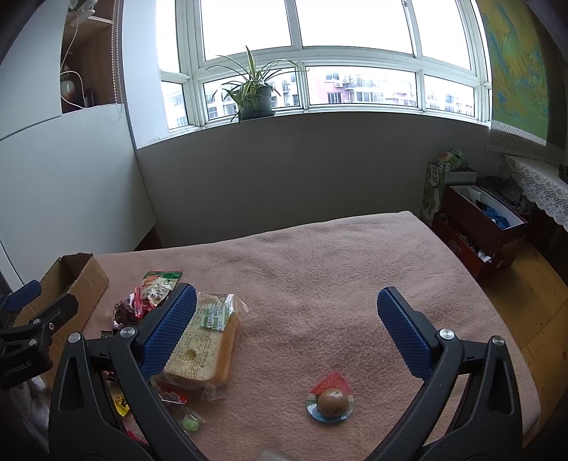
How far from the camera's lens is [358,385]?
15.0 cm

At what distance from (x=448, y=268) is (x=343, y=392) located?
0.23 meters

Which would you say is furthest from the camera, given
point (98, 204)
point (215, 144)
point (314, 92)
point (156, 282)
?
point (314, 92)

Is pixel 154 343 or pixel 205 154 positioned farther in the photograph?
pixel 205 154

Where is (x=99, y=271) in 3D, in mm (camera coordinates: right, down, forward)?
(-328, 83, 276)

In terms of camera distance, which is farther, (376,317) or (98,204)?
(98,204)

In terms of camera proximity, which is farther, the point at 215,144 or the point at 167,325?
the point at 215,144

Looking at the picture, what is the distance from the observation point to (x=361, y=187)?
75.5 centimetres

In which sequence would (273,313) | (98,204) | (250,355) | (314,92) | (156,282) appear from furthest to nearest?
(314,92)
(98,204)
(156,282)
(273,313)
(250,355)

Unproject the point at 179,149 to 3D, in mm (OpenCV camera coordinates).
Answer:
(-373, -264, 680)

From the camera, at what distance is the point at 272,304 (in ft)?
0.82

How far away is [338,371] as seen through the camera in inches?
6.50

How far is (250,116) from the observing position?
2.317 feet

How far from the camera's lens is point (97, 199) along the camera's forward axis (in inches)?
19.10

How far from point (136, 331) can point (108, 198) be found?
2.349ft

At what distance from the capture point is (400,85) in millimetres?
1188

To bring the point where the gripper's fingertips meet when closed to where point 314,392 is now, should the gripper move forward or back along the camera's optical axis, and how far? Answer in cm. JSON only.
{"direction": "forward", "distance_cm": 2.1}

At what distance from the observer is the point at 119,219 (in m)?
0.59

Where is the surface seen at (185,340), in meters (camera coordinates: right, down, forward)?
(-0.099, 0.116, 0.179)

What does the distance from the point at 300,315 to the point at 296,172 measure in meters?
0.57

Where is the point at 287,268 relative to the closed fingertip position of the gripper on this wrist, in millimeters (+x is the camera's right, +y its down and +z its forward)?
(2, 25, 169)

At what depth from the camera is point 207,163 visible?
70.8cm

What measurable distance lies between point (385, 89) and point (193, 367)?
1716 millimetres

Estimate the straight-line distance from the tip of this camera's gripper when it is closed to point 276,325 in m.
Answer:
0.12

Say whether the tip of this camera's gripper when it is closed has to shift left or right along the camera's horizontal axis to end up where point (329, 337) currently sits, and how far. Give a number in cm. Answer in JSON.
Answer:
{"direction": "right", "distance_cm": 4.4}

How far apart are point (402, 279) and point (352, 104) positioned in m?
1.37

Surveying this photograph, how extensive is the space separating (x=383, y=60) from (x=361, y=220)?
4.678ft
